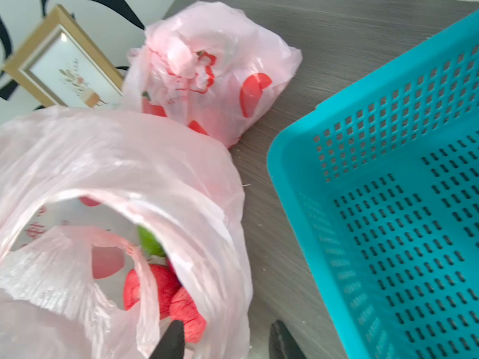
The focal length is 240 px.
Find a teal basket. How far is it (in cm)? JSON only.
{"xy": [430, 172], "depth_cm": 25.8}
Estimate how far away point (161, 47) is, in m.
0.296
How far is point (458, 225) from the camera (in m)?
0.234
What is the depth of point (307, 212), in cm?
20.9
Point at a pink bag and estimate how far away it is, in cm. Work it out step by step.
Pixel: (213, 68)
Edges: (145, 44), (279, 95)
Apparent size = √((279 − 145)² + (95 − 44)²) = 143 px
Actual size ≈ 18.1 cm
Depth = focal length × actual size / apparent size = 240 × 18.1 / 143 = 30.4 cm
